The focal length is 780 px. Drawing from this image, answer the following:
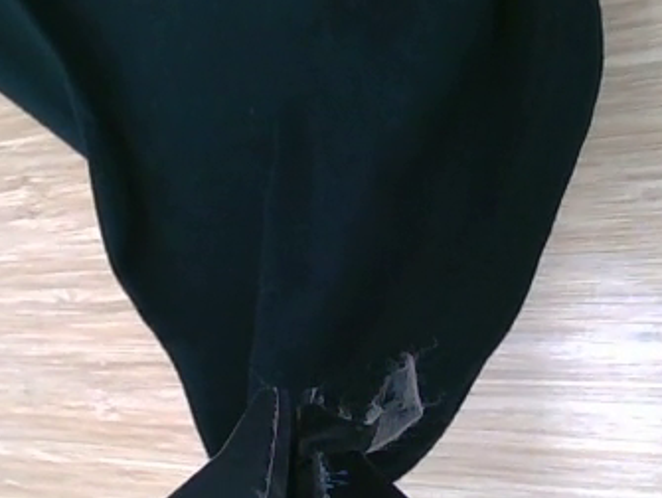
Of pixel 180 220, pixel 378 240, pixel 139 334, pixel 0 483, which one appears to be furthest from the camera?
pixel 0 483

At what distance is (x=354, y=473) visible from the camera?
0.10m

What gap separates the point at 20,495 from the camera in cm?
34.8

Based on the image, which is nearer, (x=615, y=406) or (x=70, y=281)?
(x=615, y=406)

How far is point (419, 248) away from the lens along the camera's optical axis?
0.702 feet

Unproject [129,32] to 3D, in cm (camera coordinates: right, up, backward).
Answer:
(-6.3, 6.8, -24.8)

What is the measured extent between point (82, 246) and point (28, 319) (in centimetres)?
4.8

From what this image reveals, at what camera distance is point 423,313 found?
0.697 ft

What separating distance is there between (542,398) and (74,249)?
178 millimetres

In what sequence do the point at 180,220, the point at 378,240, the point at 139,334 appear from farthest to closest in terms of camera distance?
the point at 139,334, the point at 180,220, the point at 378,240

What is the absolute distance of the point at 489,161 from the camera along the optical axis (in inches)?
8.22

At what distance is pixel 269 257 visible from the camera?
23.4 cm

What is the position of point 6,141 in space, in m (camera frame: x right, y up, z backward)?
(-0.122, 0.040, -0.292)

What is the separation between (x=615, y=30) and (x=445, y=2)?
0.04m

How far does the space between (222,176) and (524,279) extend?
0.10 meters

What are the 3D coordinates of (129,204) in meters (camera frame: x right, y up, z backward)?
(-0.068, 0.015, -0.262)

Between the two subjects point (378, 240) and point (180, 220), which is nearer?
point (378, 240)

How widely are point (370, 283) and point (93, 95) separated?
0.11 meters

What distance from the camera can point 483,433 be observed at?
0.794 ft

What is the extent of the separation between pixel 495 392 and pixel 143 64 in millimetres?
151

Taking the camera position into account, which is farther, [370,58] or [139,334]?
[139,334]

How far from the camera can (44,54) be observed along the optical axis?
256mm

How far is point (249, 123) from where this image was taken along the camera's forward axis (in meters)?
0.24
